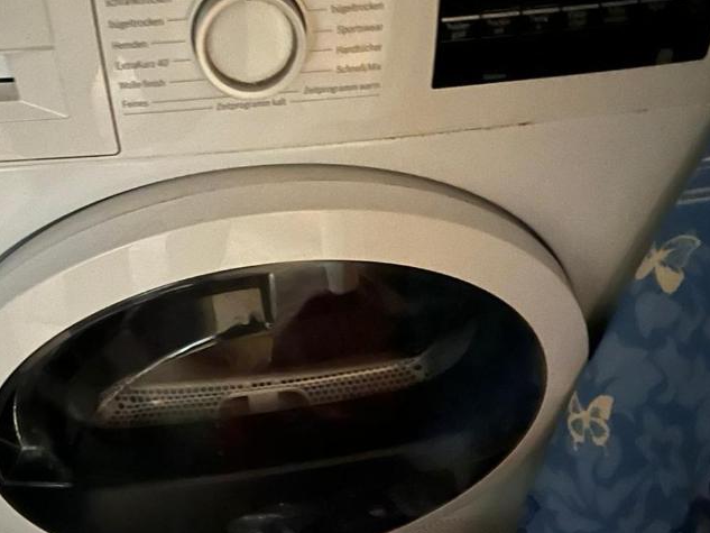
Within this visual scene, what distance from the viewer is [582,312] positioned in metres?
0.77

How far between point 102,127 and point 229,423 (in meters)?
0.36

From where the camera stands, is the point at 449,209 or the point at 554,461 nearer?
the point at 449,209

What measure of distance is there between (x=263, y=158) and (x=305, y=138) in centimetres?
3

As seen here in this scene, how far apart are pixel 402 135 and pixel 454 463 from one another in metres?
0.37

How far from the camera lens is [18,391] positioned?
70 cm

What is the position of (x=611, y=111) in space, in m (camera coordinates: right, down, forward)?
(0.17, -0.10, 0.65)

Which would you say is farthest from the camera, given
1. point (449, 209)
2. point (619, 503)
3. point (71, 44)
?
point (619, 503)

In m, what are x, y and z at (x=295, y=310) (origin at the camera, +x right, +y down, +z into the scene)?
(-0.05, 0.03, 0.73)

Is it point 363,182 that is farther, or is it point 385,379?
point 385,379

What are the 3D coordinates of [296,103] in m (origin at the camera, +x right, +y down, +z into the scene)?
(-0.04, -0.10, 0.58)

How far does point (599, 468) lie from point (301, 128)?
373 millimetres

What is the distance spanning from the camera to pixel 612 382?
0.73 metres

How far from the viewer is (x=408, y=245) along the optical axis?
0.63 meters

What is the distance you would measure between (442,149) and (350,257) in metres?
0.09

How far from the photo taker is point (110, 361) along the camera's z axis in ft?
2.46

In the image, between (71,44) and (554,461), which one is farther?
(554,461)

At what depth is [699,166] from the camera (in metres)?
0.64

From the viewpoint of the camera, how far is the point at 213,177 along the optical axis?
0.61 m

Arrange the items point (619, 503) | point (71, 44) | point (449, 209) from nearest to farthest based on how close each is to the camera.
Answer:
point (71, 44) < point (449, 209) < point (619, 503)

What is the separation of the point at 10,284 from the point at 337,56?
9.9 inches

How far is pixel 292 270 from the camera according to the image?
26.8 inches

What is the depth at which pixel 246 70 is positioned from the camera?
562 mm
